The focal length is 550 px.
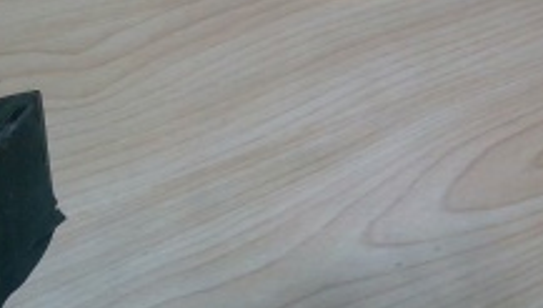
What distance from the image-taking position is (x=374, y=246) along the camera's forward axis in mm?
161

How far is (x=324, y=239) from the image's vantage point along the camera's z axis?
16.2cm

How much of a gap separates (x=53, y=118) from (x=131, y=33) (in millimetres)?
53

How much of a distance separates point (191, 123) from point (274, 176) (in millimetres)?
36

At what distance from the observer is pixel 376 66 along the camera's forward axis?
0.704 feet

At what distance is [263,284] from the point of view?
0.496 feet

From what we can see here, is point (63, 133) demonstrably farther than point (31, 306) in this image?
Yes

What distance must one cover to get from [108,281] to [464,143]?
0.404ft

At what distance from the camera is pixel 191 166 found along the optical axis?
0.579 feet

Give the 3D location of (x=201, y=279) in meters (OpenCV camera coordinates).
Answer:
(-0.019, 0.033, 0.151)

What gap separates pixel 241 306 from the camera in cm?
14.7

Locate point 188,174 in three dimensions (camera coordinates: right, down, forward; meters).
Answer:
(-0.026, 0.006, 0.174)

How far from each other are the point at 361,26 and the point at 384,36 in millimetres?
11

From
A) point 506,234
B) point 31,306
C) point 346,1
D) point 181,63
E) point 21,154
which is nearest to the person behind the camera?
point 21,154

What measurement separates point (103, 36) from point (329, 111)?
9.8 centimetres

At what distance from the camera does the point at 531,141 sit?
19.2 centimetres

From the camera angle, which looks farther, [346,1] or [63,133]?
[346,1]

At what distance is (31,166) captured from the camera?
0.083m

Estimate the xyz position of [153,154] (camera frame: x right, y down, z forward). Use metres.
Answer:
(-0.039, 0.000, 0.179)

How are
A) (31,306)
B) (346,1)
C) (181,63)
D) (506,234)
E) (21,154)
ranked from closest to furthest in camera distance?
(21,154) < (31,306) < (506,234) < (181,63) < (346,1)

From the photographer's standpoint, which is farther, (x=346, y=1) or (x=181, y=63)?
(x=346, y=1)

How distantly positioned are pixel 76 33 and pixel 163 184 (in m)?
0.088

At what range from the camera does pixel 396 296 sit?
0.151 meters
